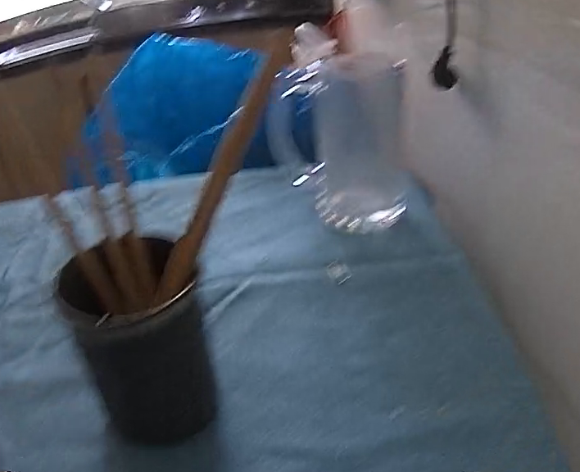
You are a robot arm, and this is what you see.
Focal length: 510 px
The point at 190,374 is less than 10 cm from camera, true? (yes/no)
No.

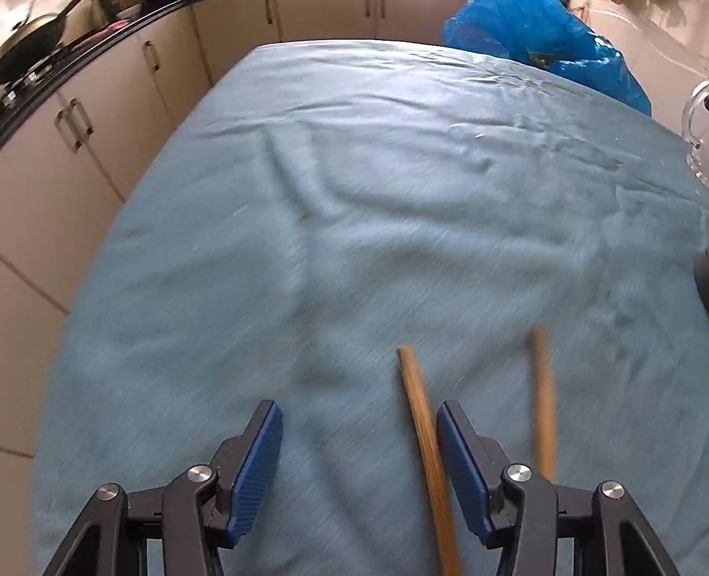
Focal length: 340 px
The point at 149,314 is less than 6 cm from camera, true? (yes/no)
No.

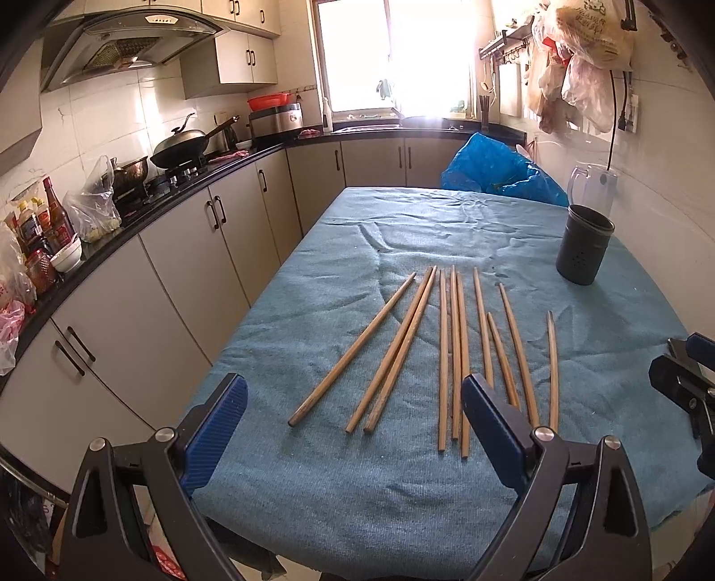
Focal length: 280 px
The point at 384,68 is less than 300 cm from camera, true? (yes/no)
Yes.

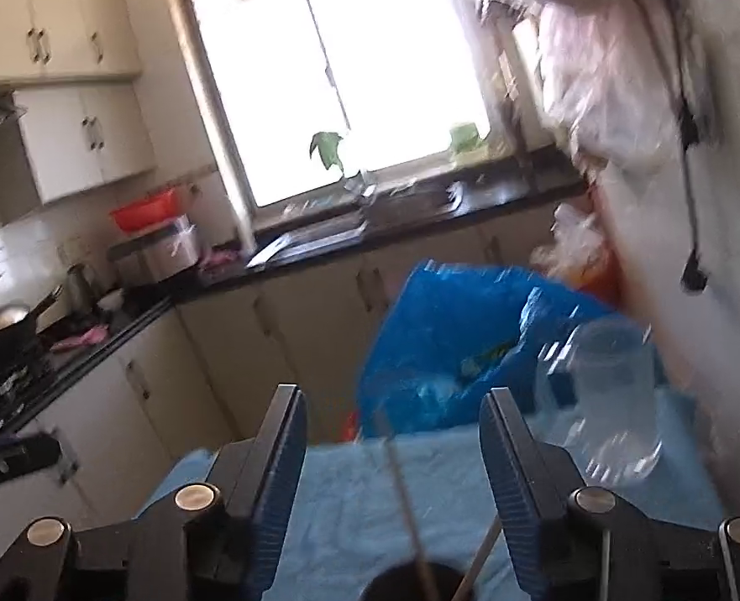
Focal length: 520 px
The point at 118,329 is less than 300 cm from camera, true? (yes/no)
Yes.

